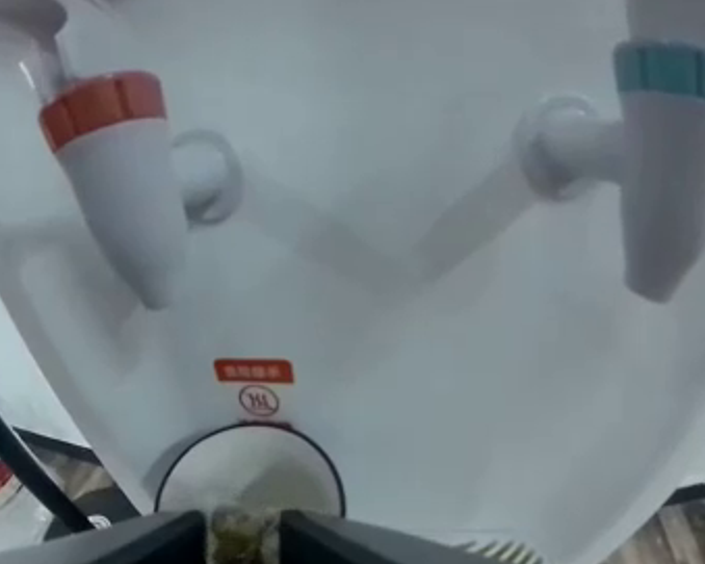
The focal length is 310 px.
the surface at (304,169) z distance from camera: 9.8 cm
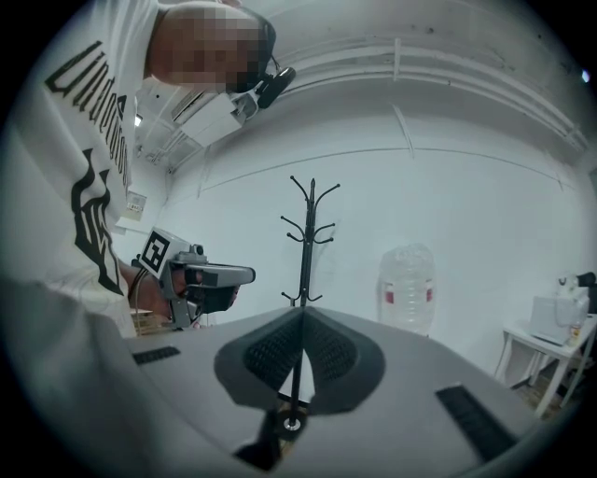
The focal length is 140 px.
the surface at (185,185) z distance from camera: 217.3 cm
